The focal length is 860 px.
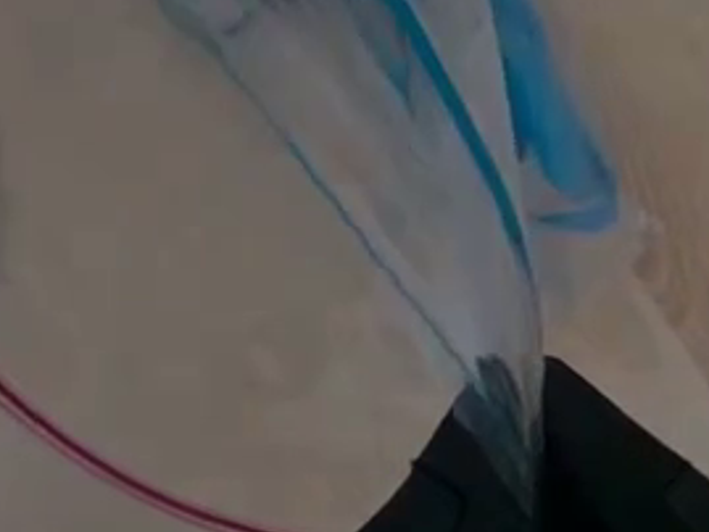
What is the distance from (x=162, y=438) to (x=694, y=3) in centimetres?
17.0

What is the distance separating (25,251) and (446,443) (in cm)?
16.7

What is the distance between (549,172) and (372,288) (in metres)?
0.052

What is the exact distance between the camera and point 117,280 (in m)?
0.218

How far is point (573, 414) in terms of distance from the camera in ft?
0.278

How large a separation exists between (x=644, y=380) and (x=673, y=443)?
0.059ft

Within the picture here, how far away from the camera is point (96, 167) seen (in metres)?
0.216

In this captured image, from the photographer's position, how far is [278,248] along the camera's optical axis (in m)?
0.213

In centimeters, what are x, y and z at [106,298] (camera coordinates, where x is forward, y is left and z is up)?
(21.9, 6.0, -0.8)

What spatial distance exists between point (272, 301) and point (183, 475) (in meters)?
0.049

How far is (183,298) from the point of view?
0.217m

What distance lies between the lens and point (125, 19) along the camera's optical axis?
0.697ft

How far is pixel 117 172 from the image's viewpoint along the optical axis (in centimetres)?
21.6

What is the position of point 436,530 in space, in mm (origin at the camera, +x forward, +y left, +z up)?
(63, -6, -20)

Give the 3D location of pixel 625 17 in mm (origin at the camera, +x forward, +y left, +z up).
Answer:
(200, -66, 61)

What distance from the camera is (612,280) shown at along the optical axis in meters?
0.205

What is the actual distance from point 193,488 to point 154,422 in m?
0.019

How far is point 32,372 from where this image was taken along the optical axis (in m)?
0.222
